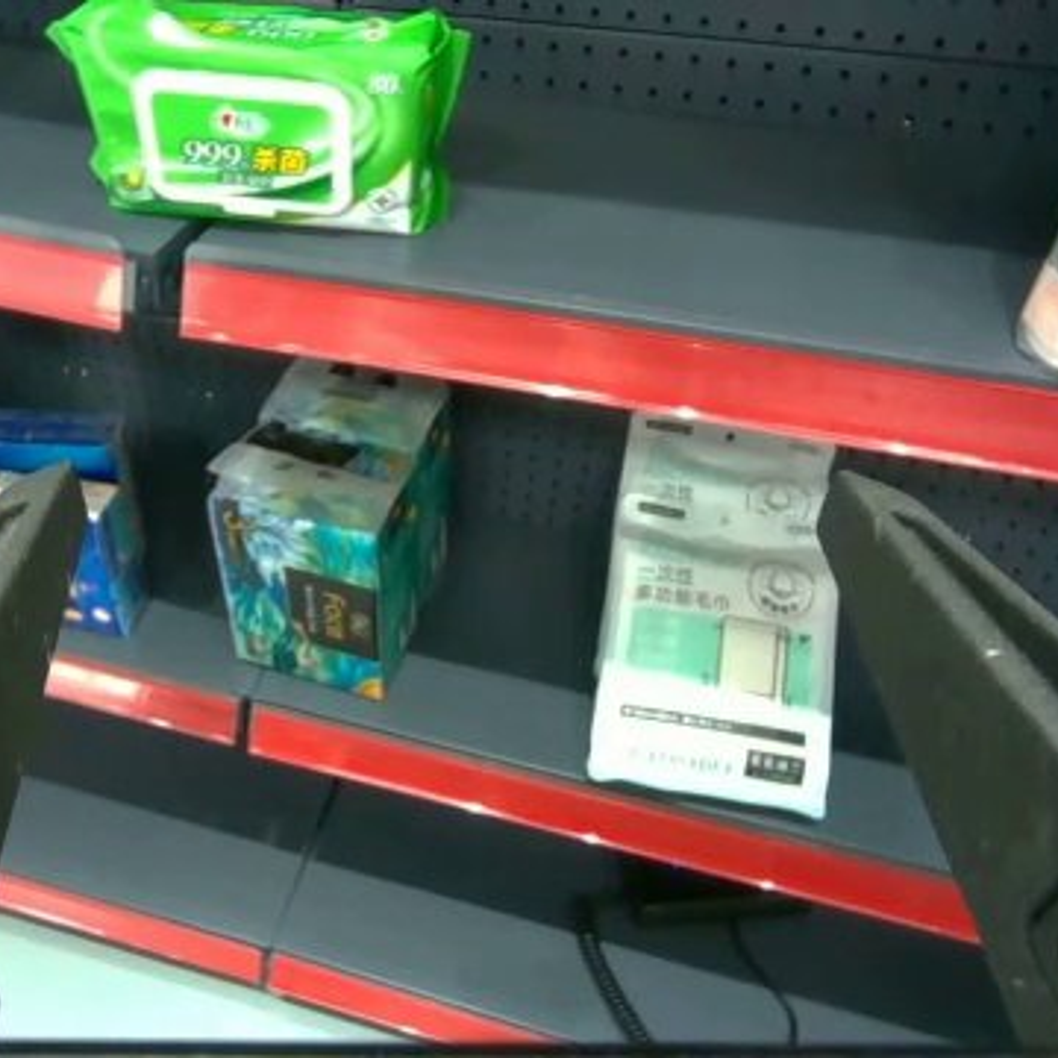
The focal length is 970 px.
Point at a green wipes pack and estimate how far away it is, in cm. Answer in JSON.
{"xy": [265, 116], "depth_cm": 48.5}
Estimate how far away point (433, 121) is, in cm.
50.3
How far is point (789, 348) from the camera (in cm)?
45.1
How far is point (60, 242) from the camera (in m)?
0.52
